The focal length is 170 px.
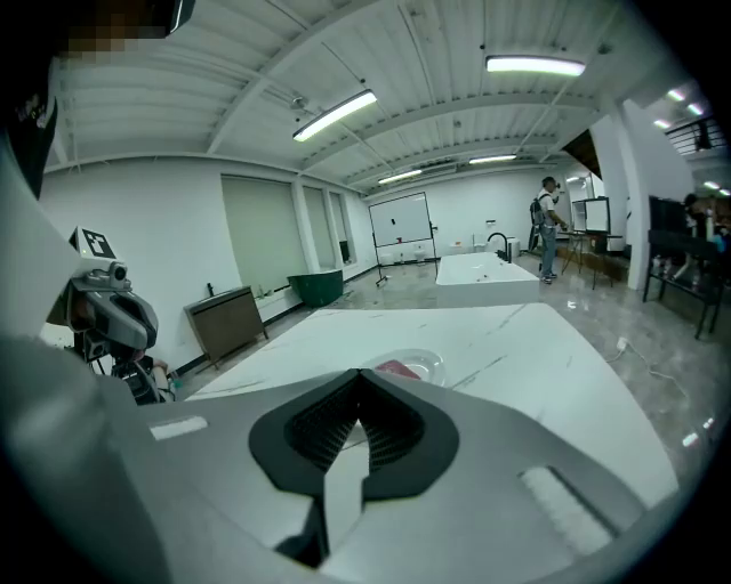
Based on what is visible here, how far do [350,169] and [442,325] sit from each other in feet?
15.768

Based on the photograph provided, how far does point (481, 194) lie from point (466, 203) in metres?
0.551

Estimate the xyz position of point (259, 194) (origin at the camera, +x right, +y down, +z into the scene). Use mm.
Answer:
(-2009, -1795, 2778)

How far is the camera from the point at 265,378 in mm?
299

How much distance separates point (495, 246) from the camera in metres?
4.340

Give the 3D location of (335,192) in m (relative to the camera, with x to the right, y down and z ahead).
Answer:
(-0.823, -2.686, 4.441)

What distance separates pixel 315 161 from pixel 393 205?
1.865 meters

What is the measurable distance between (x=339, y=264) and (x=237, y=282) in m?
2.774

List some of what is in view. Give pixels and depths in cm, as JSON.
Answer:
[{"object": "dark cabinet", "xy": [227, 319], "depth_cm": 177.2}, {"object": "green bin", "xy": [315, 285], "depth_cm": 314.5}]

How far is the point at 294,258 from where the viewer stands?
11.723ft

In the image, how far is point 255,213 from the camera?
2734mm

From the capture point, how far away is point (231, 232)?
2.372 meters

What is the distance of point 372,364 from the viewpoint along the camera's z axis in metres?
0.287

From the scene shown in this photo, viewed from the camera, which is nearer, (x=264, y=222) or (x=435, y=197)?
(x=264, y=222)

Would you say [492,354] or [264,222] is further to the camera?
[264,222]

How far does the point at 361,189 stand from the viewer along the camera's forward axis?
5.073m

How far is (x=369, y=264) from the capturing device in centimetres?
573.4

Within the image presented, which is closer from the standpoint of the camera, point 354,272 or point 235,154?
point 235,154
